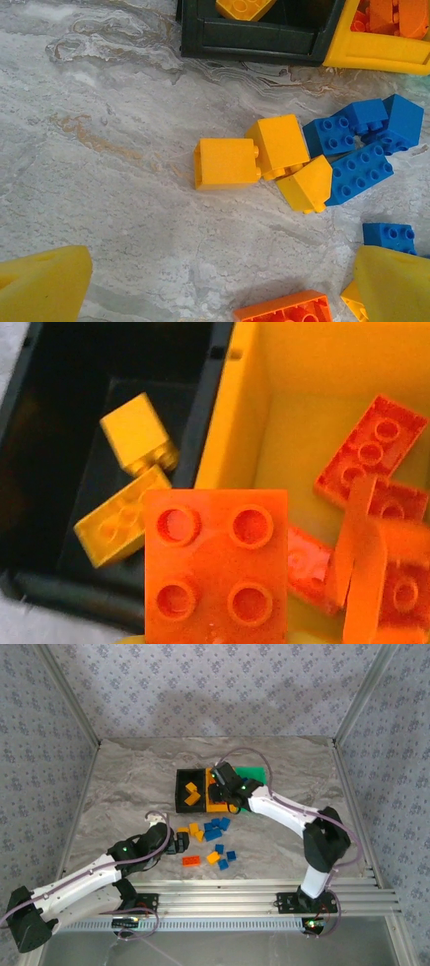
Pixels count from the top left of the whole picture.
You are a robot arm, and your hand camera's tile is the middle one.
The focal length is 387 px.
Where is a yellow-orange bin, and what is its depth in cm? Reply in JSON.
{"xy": [357, 354], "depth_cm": 19.5}
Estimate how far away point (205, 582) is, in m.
0.078
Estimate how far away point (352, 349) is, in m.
0.193
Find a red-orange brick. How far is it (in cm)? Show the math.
Pixel: (214, 609)
Endpoints: (145, 618), (286, 618)
Size in pixels = 286 - 145 = 141 px
Physical size ≈ 2.9 cm
Distance = focal length * physical size / size in pixels = 387 * 2.9 / 141 = 8.0 cm
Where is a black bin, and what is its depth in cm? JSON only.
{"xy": [22, 452], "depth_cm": 21.7}
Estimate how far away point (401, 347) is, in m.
0.183
